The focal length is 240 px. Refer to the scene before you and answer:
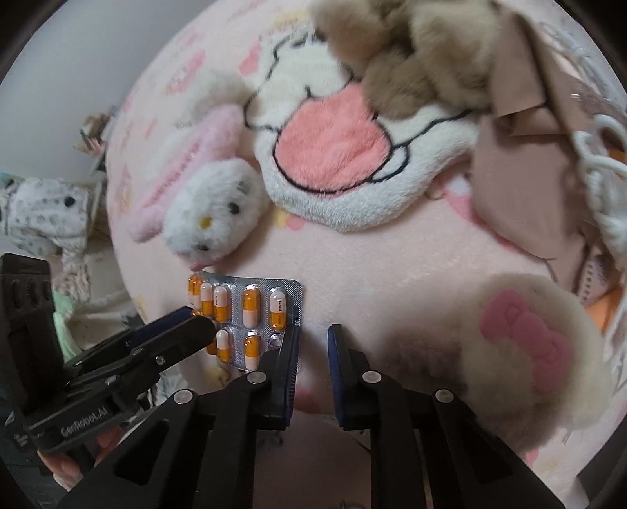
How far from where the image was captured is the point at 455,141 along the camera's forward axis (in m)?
0.094

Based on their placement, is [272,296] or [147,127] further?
[147,127]

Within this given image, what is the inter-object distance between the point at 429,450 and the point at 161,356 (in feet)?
0.364

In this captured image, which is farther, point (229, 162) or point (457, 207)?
point (229, 162)

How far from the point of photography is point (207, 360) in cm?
18.6

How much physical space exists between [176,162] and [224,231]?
0.259 feet

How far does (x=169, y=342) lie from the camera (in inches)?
3.86

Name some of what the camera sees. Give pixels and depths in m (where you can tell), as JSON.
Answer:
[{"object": "pink bow", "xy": [529, 345]}, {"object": "flat white-and-pink plush", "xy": [333, 149], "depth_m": 0.126}, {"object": "blister pack", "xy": [247, 313], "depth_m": 0.130}, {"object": "white kitty plush", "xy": [212, 219], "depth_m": 0.134}]

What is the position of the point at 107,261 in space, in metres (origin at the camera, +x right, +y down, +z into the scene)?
(-1.129, -0.036, 0.992)

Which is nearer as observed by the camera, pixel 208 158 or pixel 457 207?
pixel 457 207

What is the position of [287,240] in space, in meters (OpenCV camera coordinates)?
(-0.014, -0.017, 0.152)

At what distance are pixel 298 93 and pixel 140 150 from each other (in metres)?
0.302

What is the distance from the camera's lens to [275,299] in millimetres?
130

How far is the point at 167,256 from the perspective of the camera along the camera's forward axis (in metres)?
0.215

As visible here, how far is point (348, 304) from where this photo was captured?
13.1 centimetres

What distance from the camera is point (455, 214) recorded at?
10.9 centimetres

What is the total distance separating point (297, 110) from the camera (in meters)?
0.138

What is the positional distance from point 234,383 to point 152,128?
0.386 m
